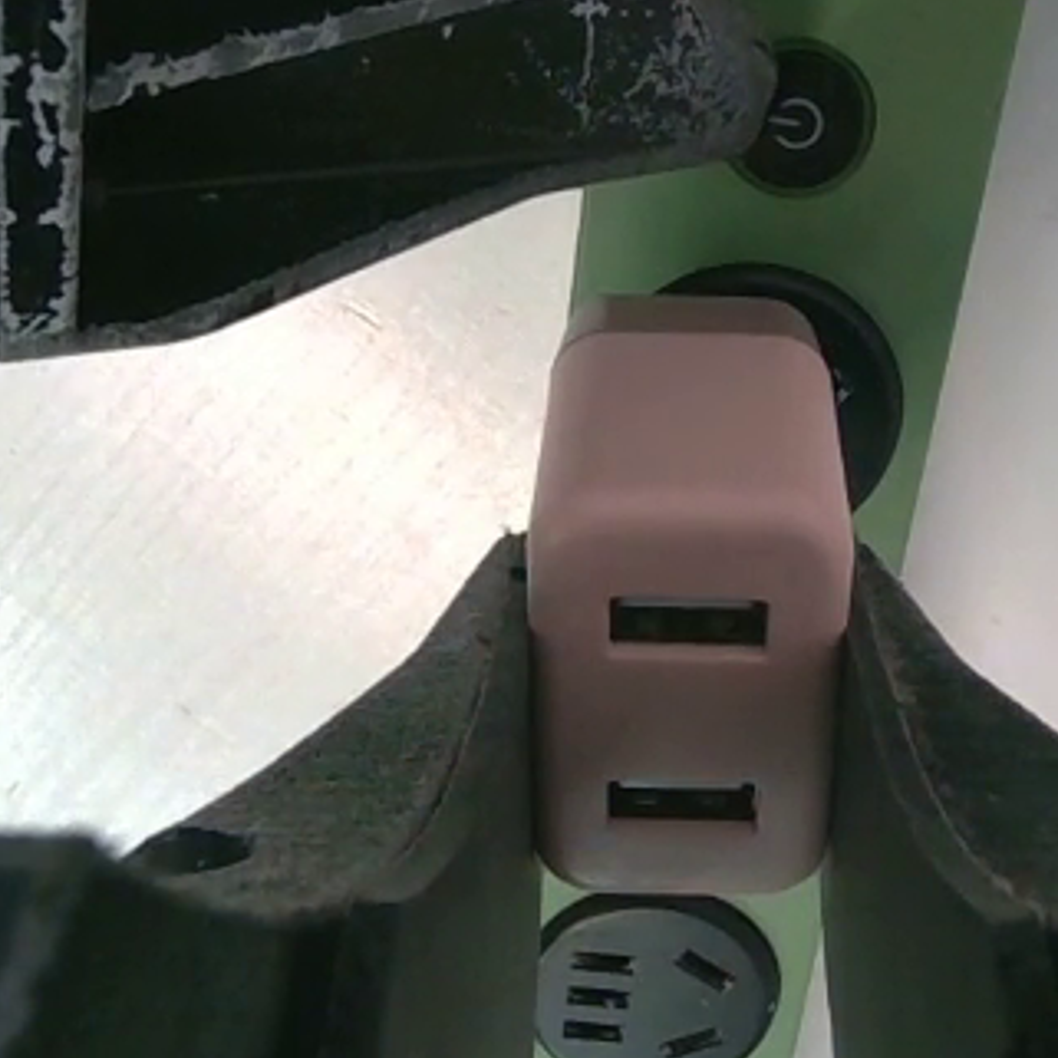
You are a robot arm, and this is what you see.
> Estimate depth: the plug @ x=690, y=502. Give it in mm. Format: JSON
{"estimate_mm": 115}
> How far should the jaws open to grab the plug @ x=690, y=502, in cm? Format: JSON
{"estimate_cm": 2.6}
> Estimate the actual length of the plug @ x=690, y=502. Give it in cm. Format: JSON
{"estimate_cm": 5.7}
